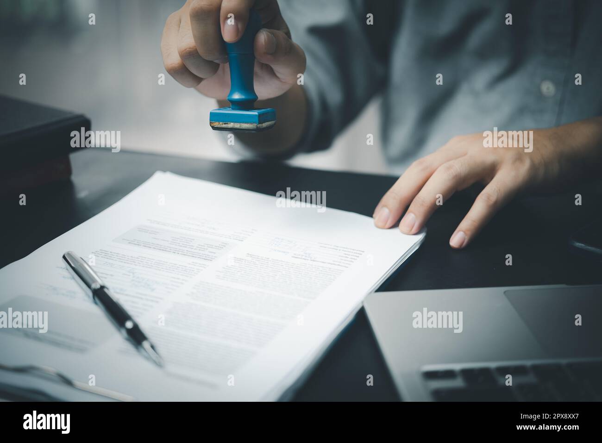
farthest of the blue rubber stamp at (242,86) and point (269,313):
the blue rubber stamp at (242,86)
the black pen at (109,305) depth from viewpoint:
45.3 cm
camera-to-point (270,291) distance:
47.8 cm
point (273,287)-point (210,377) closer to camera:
point (210,377)
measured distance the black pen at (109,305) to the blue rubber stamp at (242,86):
20.8 cm
